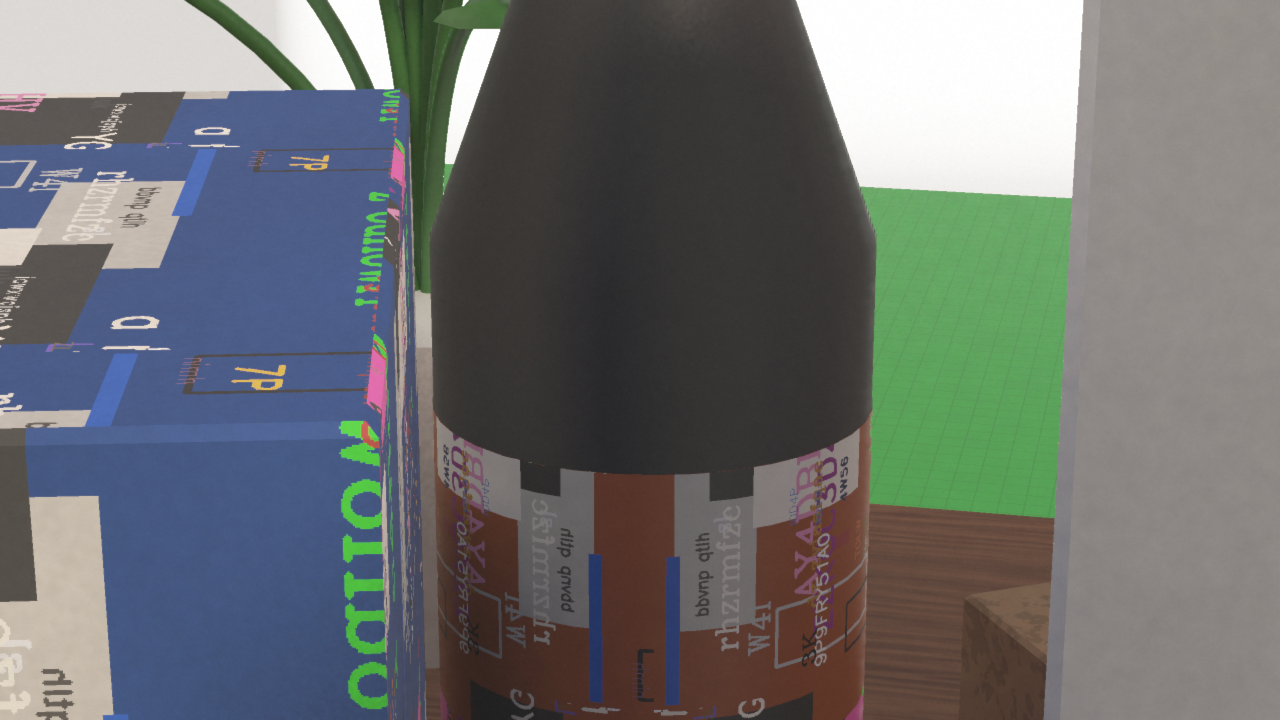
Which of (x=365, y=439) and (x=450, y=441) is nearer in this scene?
(x=365, y=439)

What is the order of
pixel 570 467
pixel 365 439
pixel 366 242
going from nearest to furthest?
1. pixel 365 439
2. pixel 366 242
3. pixel 570 467

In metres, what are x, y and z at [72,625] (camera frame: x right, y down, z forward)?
(-0.033, 0.016, 0.152)

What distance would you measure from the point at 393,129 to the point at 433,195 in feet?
1.011

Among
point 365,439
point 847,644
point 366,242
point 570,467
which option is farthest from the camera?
point 847,644

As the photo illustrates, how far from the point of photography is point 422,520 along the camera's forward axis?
20.60 inches

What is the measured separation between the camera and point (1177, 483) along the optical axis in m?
0.222

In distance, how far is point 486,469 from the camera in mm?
334

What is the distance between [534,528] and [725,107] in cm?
5.9

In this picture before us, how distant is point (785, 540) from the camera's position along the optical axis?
1.093ft

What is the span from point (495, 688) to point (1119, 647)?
5.23 inches

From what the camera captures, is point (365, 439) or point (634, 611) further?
point (634, 611)

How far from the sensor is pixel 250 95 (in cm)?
23.3

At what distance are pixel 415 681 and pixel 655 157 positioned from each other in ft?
0.377

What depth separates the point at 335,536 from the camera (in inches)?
5.94

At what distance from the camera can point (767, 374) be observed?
0.324 meters

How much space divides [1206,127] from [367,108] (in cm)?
7.2

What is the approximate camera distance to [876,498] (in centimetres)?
323.8

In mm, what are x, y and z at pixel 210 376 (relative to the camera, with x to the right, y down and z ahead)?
(-26, 1, 157)

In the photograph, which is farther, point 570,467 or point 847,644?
point 847,644

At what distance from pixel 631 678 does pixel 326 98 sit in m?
0.124

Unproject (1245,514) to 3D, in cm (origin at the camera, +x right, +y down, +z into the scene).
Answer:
(5.2, 1.3, 22.3)

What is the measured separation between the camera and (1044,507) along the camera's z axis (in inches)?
126.33
